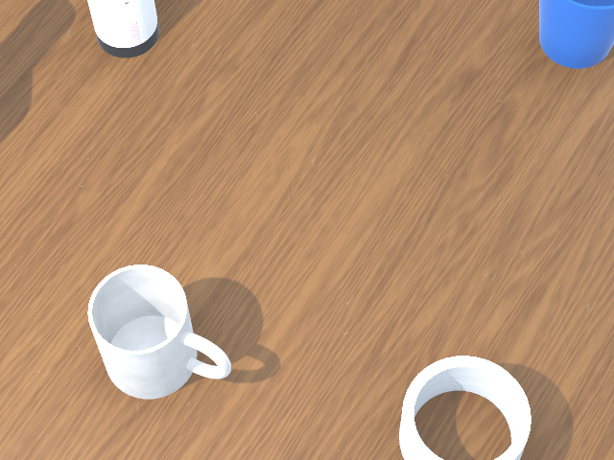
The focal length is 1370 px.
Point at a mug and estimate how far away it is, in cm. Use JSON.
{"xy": [144, 323], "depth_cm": 107.6}
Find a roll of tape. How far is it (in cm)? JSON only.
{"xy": [472, 381], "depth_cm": 103.2}
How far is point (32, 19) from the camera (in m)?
1.222
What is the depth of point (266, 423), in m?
1.040
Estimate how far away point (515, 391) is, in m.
0.998
